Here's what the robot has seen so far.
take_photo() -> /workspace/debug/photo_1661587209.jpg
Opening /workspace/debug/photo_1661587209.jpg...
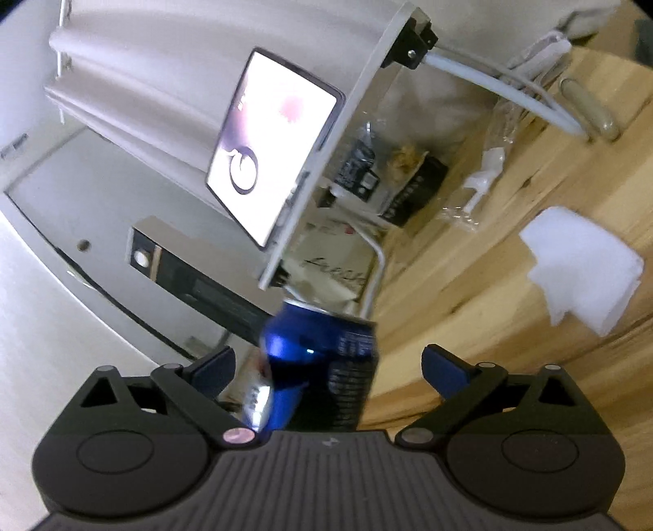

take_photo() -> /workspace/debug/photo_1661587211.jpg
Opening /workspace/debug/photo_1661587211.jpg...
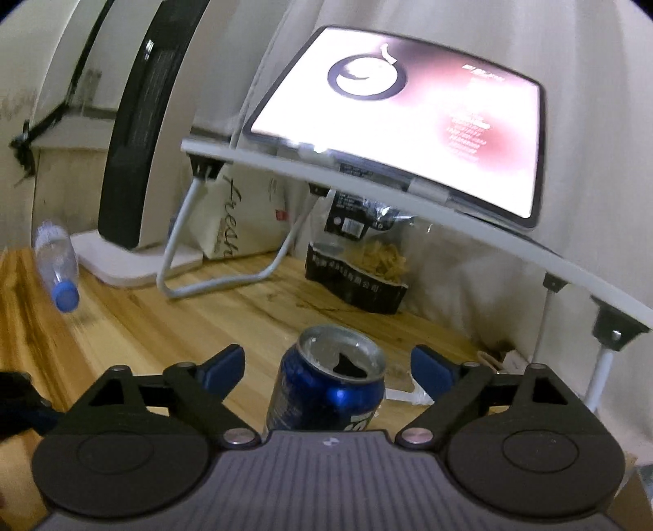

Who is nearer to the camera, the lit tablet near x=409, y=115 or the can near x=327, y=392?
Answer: the can
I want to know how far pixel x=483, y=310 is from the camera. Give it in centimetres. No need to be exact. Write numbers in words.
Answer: fifty-one centimetres
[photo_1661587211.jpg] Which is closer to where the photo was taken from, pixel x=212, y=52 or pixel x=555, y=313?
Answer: pixel x=212, y=52
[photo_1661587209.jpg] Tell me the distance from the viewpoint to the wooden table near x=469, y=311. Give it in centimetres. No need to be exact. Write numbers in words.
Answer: twenty-eight centimetres
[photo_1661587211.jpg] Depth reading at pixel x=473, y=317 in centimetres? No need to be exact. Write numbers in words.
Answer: fifty-three centimetres
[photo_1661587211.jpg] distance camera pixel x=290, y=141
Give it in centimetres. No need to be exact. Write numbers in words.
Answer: twenty-one centimetres
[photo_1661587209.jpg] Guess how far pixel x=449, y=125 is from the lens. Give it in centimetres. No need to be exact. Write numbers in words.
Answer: fifty-five centimetres
